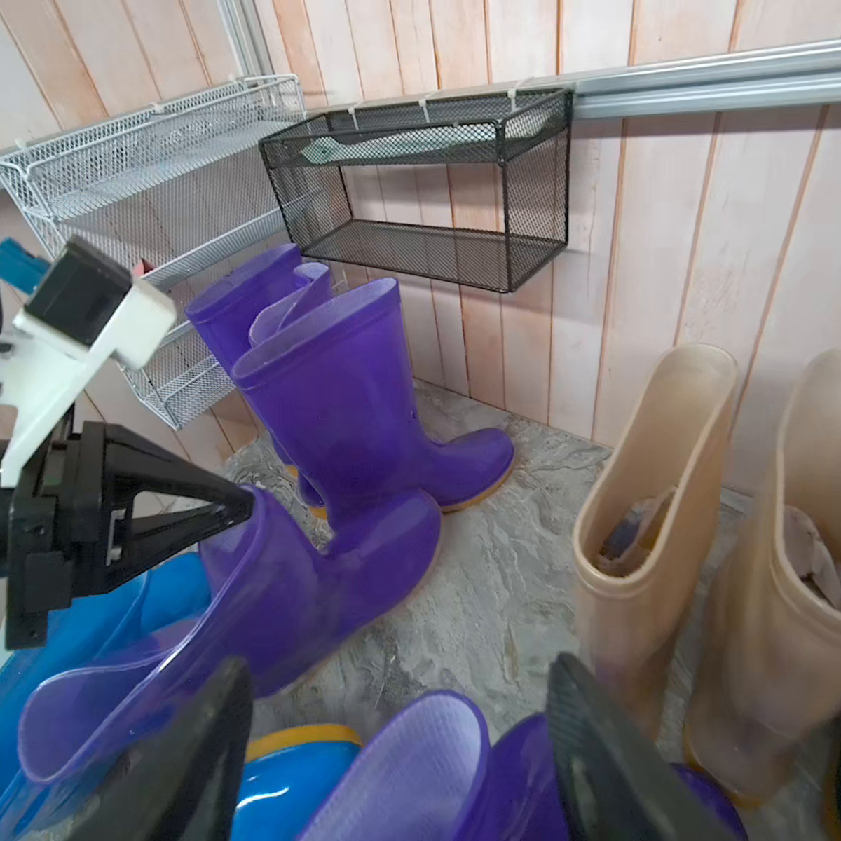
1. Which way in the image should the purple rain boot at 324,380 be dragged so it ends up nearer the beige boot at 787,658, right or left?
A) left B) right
B
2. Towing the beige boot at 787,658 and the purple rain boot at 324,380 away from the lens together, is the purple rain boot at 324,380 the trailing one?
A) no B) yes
A
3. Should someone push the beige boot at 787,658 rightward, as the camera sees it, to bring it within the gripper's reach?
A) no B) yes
A
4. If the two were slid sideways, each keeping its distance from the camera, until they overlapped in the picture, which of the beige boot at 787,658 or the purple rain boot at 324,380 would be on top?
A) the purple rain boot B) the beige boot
B
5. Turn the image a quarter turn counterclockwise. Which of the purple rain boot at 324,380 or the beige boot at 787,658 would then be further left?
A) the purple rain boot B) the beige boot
A
